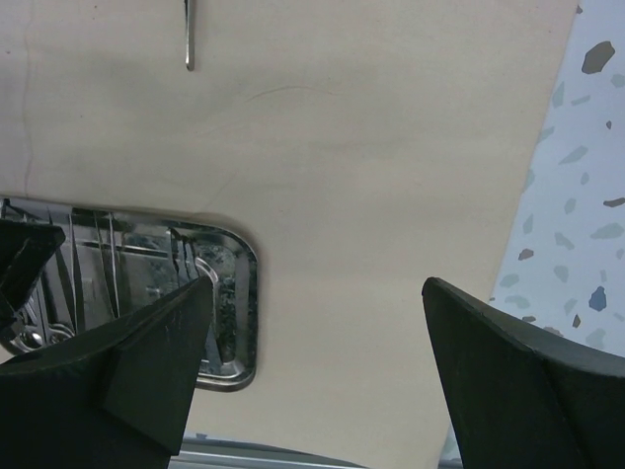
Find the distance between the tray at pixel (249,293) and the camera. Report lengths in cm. 31.3
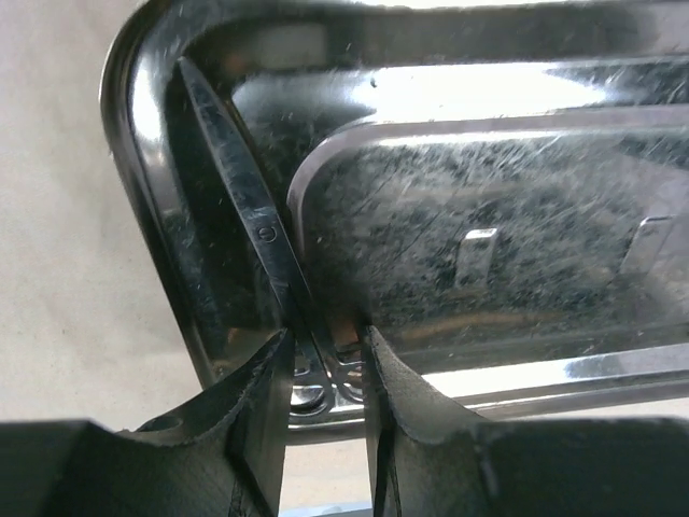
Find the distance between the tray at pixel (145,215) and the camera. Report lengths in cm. 10.9
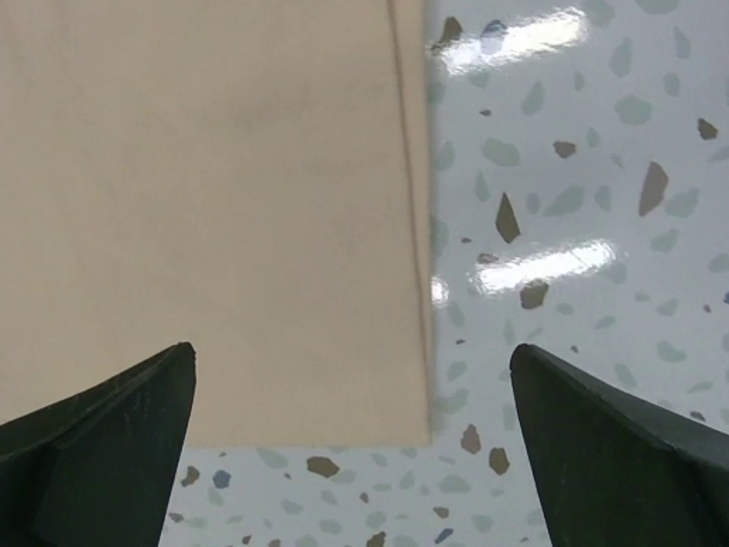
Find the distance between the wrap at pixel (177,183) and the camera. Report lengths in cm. 30.6
